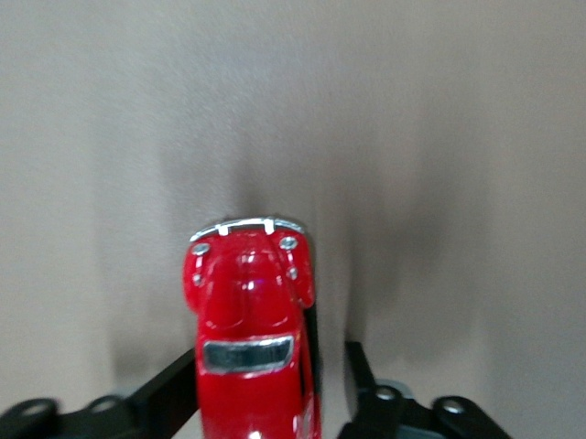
Report the depth value at the surface at [150, 310]. (Unit: cm) Format: JSON
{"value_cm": 14.6}
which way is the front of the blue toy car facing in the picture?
the toy car is actually red, and its front faces the top of the picture.
Find which of the surface at [472, 421] and the surface at [466, 396] lies farther from the camera. Format: JSON
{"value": "surface at [466, 396]"}
How much distance separates the camera from the toy car near [250, 321] in cm? Format: JSON
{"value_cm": 12.4}
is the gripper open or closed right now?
it's open
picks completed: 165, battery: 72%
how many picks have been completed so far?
165 picks
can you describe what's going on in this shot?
a shiny red toy car with silver trim sits on a plain, light grey surface near the bottom of the view. black gripper fingers reach in from the bottom on either side, and soft shadows fall across the surface.
